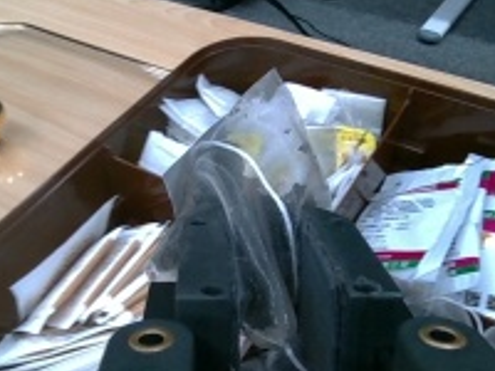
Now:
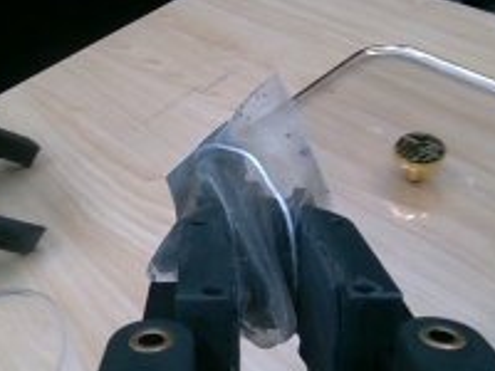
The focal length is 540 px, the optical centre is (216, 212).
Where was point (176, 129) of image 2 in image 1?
out of view
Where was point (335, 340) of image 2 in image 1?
on the gripper
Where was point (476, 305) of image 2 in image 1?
hidden
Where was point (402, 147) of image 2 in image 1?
out of view
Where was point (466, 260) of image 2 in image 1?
hidden
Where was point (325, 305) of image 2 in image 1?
on the gripper
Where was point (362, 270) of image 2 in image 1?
on the gripper
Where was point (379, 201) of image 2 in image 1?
out of view
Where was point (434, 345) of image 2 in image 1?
on the gripper
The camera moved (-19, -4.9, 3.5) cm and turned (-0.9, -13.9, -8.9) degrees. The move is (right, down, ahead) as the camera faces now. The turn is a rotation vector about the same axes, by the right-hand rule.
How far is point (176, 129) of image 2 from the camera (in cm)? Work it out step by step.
Same point in image 1: out of view, so can't triangulate
Estimated depth ~ 44.7 cm
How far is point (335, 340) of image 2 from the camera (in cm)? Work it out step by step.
Same point in image 1: it moves with the camera, so can't triangulate
Estimated depth ~ 7.9 cm
